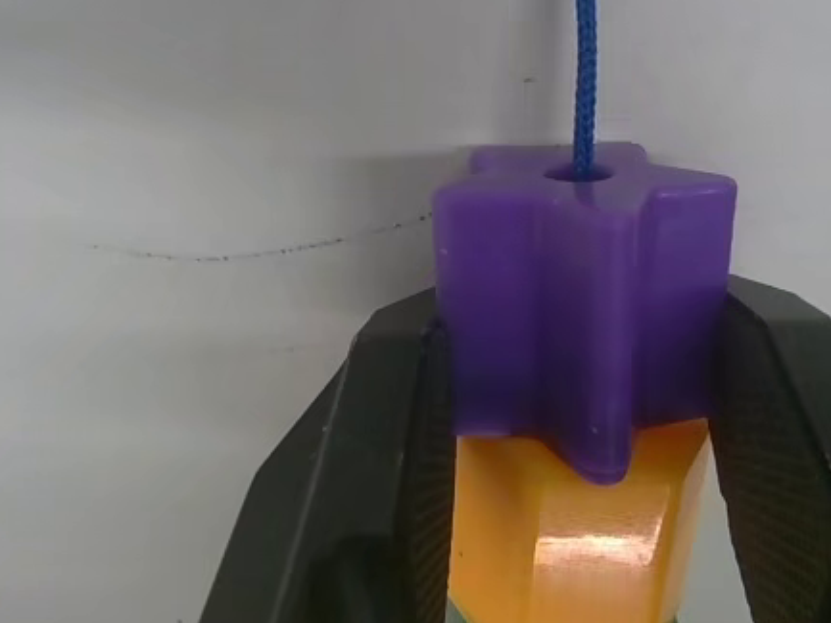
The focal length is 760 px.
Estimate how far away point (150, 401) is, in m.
0.117
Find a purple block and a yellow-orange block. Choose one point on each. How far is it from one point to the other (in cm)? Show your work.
Purple block: pixel (578, 288), depth ≈ 7.5 cm
Yellow-orange block: pixel (570, 566), depth ≈ 9.4 cm
Gap across the image ≈ 3.6 cm
Depth gap = 9.4 - 7.5 = 1.9 cm
Distance = √(gap across the image² + depth gap²) = √(3.6² + 1.9²) = 4.1 cm
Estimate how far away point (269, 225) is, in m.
0.107
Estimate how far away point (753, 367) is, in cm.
7.5
